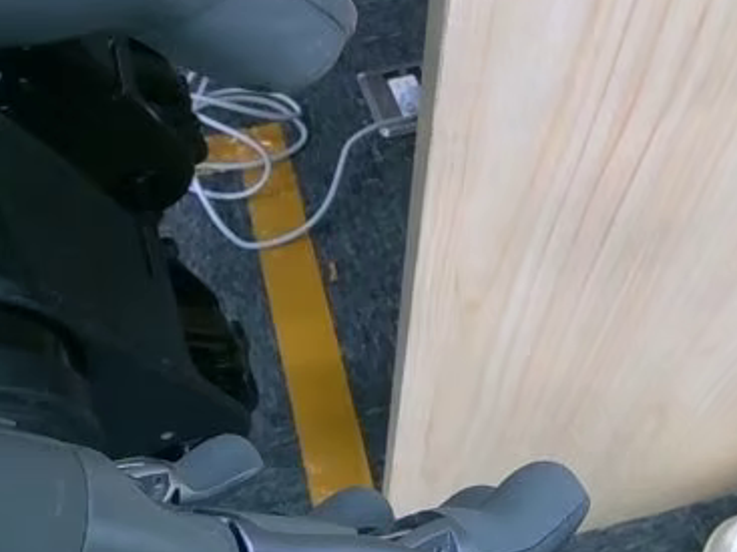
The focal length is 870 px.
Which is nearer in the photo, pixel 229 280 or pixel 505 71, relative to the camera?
pixel 505 71

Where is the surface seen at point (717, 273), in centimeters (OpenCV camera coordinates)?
(16.5, -0.1, 41.0)

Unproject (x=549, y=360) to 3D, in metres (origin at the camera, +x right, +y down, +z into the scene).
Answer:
(0.092, 0.043, 0.445)

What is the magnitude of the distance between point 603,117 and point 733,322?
22.5 centimetres

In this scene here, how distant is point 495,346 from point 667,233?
0.10 metres

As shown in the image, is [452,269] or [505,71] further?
[452,269]

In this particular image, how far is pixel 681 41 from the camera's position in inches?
10.43

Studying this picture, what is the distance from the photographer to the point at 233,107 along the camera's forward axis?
1010 mm

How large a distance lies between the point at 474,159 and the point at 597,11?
63 mm

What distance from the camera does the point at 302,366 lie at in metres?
0.87

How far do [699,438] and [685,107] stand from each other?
39.6 cm

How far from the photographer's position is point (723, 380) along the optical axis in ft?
1.75

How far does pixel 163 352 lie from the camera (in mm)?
369

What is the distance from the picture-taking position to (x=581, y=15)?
0.802ft

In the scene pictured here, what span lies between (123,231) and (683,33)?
25.0 cm

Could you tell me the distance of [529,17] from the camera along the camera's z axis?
0.24 metres

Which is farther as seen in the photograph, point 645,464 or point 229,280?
point 229,280

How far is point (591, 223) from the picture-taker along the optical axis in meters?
0.34

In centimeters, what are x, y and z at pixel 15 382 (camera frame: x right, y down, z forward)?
(-11.2, 3.4, 27.2)

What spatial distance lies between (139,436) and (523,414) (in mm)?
220

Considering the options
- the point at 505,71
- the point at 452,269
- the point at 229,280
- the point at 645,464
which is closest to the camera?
the point at 505,71

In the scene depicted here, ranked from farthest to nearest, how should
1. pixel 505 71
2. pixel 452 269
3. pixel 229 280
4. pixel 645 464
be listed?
pixel 229 280, pixel 645 464, pixel 452 269, pixel 505 71

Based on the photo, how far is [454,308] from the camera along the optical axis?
0.37 meters
